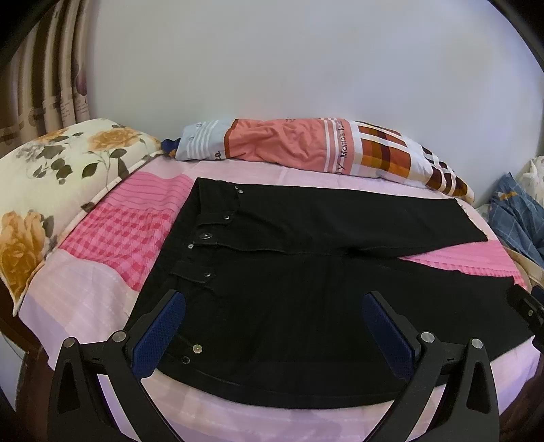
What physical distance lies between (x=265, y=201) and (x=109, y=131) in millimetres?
560

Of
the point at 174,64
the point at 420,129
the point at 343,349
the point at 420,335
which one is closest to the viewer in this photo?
the point at 420,335

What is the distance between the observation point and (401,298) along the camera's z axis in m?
0.232

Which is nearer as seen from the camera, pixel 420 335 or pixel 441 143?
pixel 420 335

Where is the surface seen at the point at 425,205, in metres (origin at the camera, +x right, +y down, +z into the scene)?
(0.406, -0.065, 0.445)

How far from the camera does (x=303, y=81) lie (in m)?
0.512

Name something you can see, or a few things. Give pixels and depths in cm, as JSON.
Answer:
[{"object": "pink bed", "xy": [101, 289], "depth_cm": 20.3}, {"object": "black pants", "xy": [289, 289], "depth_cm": 22.8}]

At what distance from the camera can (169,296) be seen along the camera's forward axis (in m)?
0.095

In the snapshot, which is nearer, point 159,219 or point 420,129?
point 159,219

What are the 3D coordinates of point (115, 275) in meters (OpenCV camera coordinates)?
(-0.219, 0.063, 0.227)

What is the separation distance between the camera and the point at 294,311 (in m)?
0.210

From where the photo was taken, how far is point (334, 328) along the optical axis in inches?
7.90

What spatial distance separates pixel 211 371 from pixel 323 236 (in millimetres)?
236

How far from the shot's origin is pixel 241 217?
13.18 inches

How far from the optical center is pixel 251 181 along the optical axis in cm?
46.6

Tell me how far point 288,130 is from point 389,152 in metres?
0.287

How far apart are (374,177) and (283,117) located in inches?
13.10

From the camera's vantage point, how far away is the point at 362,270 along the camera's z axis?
262mm
